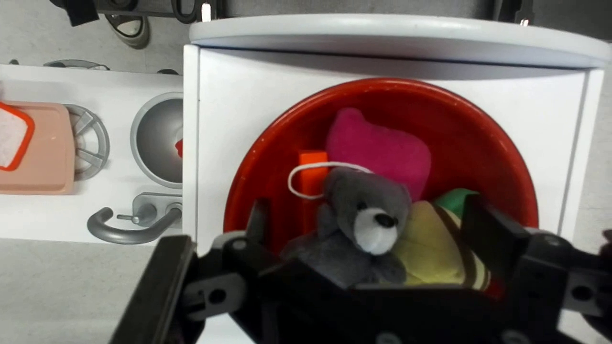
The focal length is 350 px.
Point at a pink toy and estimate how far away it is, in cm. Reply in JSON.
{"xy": [381, 148], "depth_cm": 18.6}
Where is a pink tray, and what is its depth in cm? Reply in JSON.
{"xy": [43, 175], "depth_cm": 57.3}
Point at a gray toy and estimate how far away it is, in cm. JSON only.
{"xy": [343, 250], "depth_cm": 16.0}
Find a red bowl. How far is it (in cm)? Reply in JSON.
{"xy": [476, 160], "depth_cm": 19.3}
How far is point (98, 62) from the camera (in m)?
0.99
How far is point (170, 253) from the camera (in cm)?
10.6
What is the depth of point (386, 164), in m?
0.18
